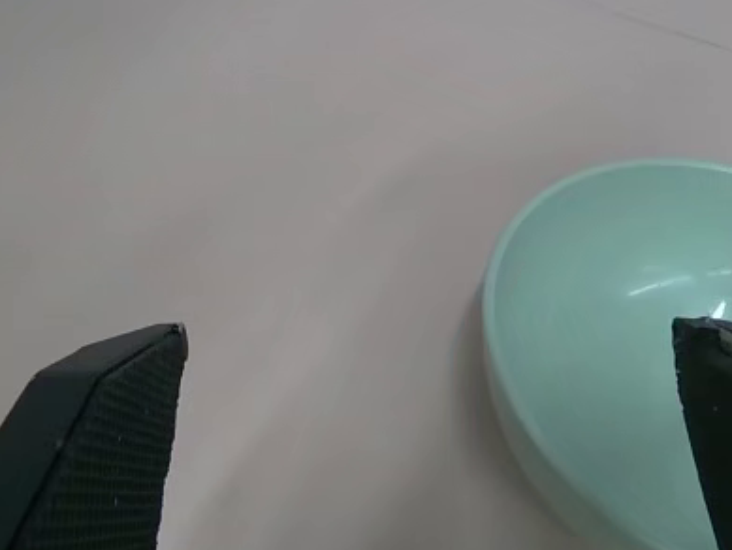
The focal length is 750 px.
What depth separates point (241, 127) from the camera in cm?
30.0

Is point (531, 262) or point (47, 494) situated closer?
point (47, 494)

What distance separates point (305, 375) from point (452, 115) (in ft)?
0.473

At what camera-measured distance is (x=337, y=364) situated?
0.228m

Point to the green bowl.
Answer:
(616, 351)

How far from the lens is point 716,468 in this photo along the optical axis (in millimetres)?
88

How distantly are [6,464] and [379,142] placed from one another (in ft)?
0.812

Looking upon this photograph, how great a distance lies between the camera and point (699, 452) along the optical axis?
0.093m

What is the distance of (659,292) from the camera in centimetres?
24.0

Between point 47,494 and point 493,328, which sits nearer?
point 47,494

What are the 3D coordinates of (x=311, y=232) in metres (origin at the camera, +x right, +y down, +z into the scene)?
(-0.019, -0.015, 0.265)

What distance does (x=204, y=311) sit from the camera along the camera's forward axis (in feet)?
0.784

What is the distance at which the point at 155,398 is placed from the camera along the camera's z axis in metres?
0.091

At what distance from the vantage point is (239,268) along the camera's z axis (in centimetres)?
25.2

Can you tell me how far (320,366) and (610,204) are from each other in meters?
0.104

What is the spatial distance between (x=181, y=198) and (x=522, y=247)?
0.128 meters

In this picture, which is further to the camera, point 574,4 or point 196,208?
point 574,4

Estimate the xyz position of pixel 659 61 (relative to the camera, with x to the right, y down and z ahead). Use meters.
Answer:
(0.141, -0.103, 0.355)
